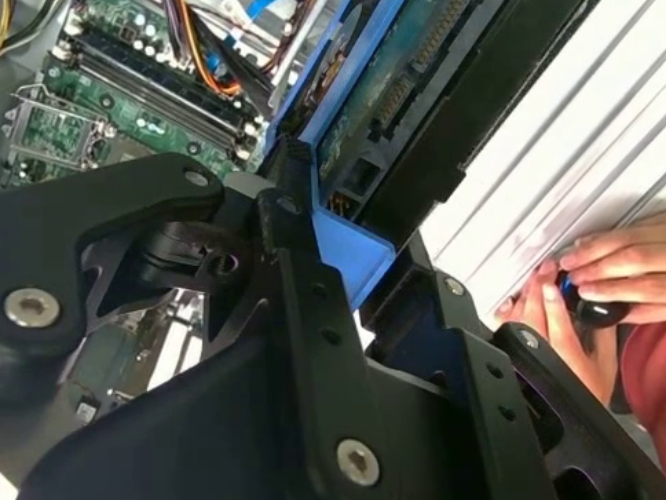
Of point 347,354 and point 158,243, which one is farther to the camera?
point 158,243

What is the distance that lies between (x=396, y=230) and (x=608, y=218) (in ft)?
1.407

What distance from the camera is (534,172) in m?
0.468

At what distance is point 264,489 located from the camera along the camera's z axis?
2.65 inches

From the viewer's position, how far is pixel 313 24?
0.265m

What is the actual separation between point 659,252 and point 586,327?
91 millimetres

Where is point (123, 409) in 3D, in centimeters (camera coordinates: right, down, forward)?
(-2.6, 2.0, 6.8)

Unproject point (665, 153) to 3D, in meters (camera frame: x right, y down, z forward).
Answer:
(0.276, -0.080, 0.461)

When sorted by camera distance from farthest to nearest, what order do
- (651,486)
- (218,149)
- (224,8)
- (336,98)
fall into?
(218,149) → (224,8) → (336,98) → (651,486)

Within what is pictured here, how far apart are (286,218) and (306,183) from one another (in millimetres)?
22

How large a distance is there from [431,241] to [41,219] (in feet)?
1.450

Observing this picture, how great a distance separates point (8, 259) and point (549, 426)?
10.2cm

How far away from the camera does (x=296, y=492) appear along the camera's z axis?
0.215ft

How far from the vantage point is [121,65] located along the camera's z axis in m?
0.381

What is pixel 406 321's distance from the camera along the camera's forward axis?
0.428 ft

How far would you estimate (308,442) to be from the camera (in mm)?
67

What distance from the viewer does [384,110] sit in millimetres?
123

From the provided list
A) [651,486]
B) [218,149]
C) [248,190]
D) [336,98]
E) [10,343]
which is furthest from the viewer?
[218,149]

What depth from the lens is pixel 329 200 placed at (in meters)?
0.131

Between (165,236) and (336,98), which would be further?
(336,98)

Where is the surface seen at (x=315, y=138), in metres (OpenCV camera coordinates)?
(-0.005, -0.032, 0.155)

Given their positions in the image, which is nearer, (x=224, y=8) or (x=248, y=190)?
(x=248, y=190)

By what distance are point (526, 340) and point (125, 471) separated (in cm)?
9.3
